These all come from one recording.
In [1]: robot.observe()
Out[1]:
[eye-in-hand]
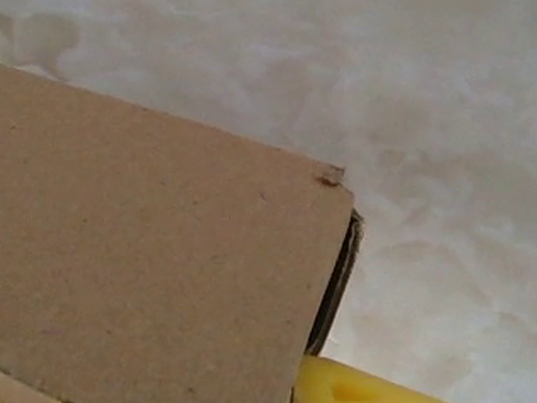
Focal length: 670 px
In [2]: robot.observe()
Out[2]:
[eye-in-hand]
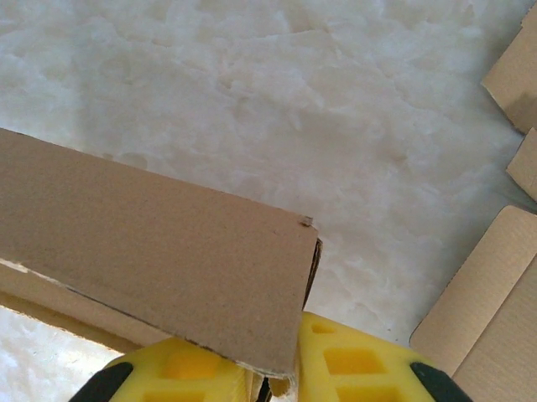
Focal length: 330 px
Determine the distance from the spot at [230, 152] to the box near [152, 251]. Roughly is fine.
I'd say 19 centimeters.

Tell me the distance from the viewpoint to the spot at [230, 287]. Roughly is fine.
That's 8 centimeters.

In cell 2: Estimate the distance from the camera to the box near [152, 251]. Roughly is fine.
Roughly 8 centimeters.

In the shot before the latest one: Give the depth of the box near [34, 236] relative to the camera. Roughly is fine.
About 8 centimeters.

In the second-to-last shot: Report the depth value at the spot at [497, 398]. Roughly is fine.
Around 24 centimeters.

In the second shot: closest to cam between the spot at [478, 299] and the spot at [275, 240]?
That's the spot at [275, 240].

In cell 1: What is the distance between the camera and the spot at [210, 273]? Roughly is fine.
It's about 8 centimeters away.

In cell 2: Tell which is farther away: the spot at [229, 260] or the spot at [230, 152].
The spot at [230, 152] lies farther out.

